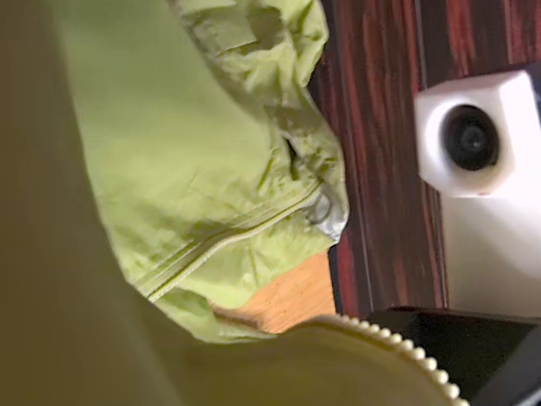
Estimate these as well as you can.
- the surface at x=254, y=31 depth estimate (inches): 20
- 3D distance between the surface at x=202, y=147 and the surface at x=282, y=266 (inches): 5
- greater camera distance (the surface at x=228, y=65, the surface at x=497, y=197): surface at x=228, y=65
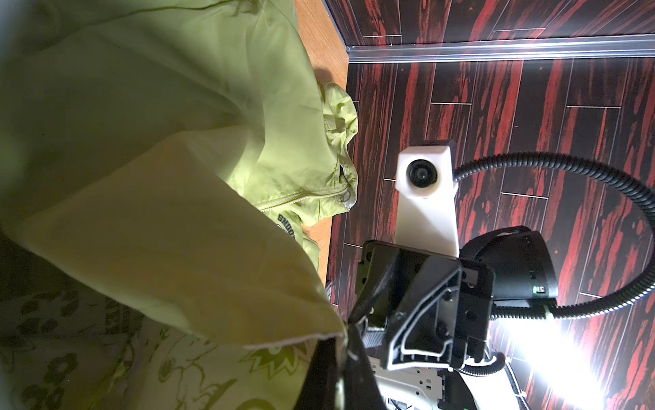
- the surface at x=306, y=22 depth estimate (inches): 17
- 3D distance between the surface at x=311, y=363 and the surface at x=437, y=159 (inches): 5
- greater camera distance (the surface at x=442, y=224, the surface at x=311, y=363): surface at x=442, y=224
